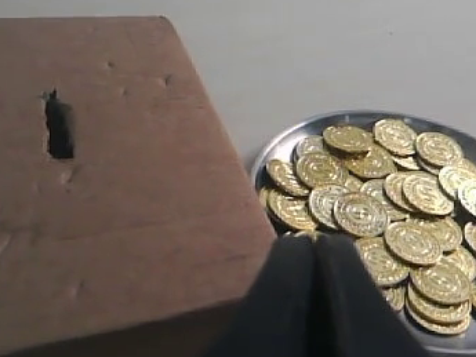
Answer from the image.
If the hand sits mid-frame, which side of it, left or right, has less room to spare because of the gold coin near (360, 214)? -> right
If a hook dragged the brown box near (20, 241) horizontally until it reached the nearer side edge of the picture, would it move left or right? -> left
